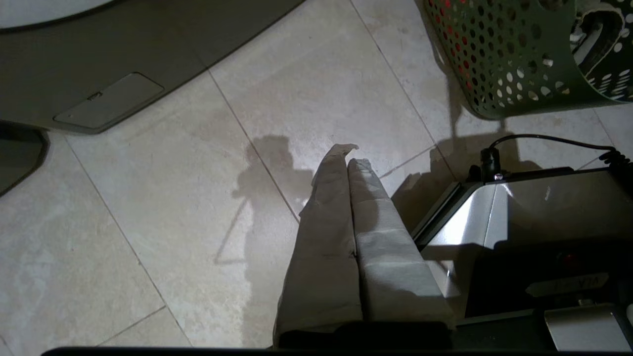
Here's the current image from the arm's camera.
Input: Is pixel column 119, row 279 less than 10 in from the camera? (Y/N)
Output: N
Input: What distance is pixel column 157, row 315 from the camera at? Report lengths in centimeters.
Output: 67.5
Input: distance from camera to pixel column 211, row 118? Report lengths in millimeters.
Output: 672
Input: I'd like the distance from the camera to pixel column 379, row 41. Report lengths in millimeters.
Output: 673
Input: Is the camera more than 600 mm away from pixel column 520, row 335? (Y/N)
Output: N
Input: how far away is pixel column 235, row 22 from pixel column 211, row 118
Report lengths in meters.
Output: 0.198
